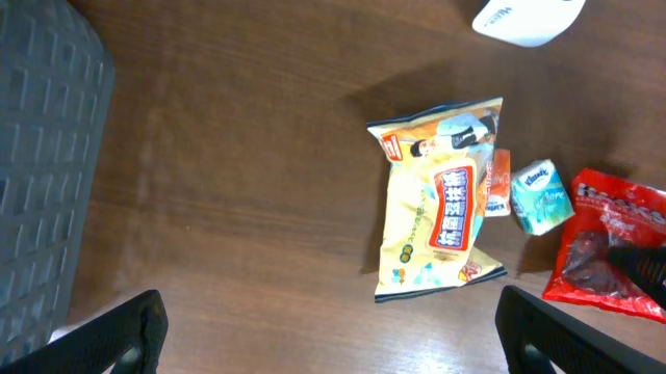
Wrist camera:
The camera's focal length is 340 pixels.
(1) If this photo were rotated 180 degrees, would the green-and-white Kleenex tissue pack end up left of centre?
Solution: yes
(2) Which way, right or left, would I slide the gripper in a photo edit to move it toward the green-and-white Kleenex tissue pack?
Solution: right
